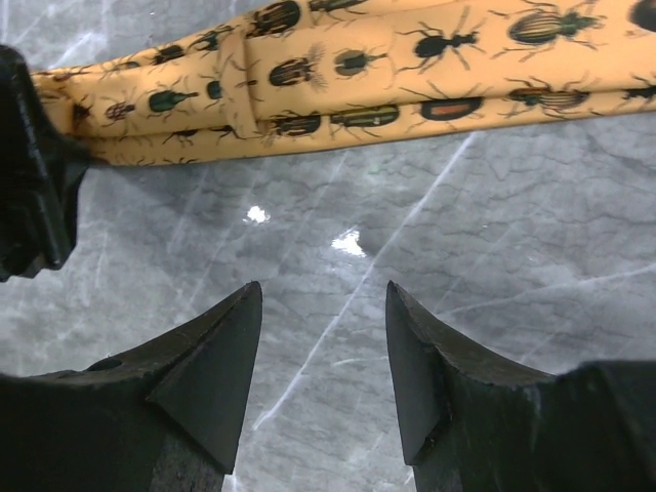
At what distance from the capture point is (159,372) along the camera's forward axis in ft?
0.232

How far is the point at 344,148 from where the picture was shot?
182 mm

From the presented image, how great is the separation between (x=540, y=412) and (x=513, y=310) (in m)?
0.136

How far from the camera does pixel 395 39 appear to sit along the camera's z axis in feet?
0.501

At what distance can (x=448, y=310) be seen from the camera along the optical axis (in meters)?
0.178

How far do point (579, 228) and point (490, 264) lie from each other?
35mm

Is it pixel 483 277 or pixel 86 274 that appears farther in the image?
pixel 86 274

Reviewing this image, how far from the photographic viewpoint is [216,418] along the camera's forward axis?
0.096m

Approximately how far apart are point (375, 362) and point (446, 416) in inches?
5.39

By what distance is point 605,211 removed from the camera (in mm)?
146

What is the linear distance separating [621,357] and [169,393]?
0.163 metres

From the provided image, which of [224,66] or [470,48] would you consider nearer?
[470,48]

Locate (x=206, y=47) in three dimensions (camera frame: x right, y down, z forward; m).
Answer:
(-0.061, -0.093, 0.190)

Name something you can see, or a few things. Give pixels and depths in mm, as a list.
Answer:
- grey marble-pattern table [492,256]: 166 mm

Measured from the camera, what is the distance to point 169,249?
0.241m

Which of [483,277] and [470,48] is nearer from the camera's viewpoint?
[470,48]

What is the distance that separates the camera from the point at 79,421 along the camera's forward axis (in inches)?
1.96

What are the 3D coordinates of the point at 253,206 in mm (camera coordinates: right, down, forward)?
(-42, -19, 209)
